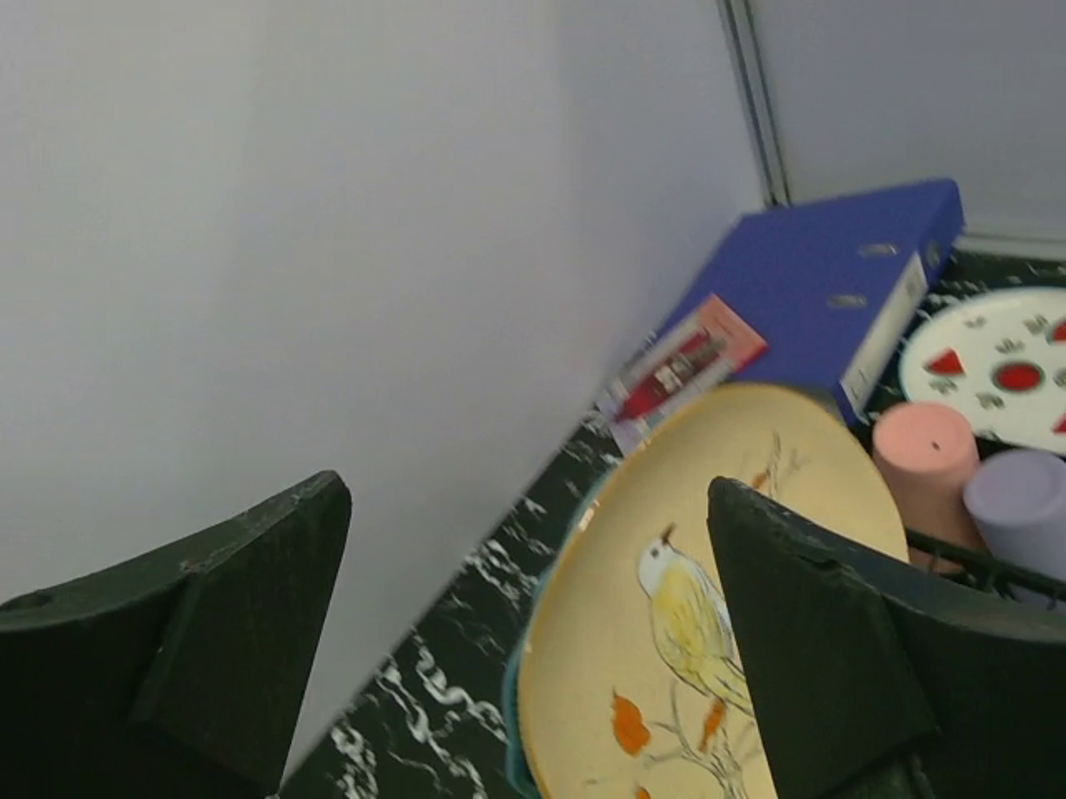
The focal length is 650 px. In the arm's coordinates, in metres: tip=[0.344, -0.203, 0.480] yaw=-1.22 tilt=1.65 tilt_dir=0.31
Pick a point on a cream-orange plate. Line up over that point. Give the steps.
Cream-orange plate: at (635, 703)
Spot straight below the gripper: (722, 739)
Gap right in the picture ≈ -0.022 m
Gap up in the picture ≈ 0.004 m
Picture right, in the arm's axes = (cos(yaw), sin(yaw)) = (cos(-1.22), sin(-1.22)) = (0.344, -0.939)
Picture up, in the arm's axes = (-sin(yaw), cos(yaw)) = (0.939, 0.344)
Move = gap right × picture right + gap up × picture up = -0.022 × (0.344, -0.939) + 0.004 × (0.939, 0.344) = (-0.004, 0.022) m
New position = tip + move = (0.344, -0.203) + (-0.004, 0.022) = (0.340, -0.181) m
Distance to move = √((-0.004)² + 0.022²) = 0.022 m
Lined up before the move (within 0.02 m)? 0.022 ≥ 0.02, so no
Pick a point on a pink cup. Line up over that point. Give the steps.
Pink cup: at (926, 458)
Spot straight below the gripper: (722, 739)
Gap right in the picture ≈ 0.148 m
Gap up in the picture ≈ 0.197 m
Picture right, in the arm's axes = (cos(yaw), sin(yaw)) = (cos(-1.22), sin(-1.22)) = (0.344, -0.939)
Picture up, in the arm's axes = (-sin(yaw), cos(yaw)) = (0.939, 0.344)
Move = gap right × picture right + gap up × picture up = 0.148 × (0.344, -0.939) + 0.197 × (0.939, 0.344) = (0.236, -0.071) m
New position = tip + move = (0.344, -0.203) + (0.236, -0.071) = (0.580, -0.274) m
Distance to move = √(0.236² + (-0.071)²) = 0.246 m
Lined up before the move (within 0.02 m)? 0.246 ≥ 0.02, so no
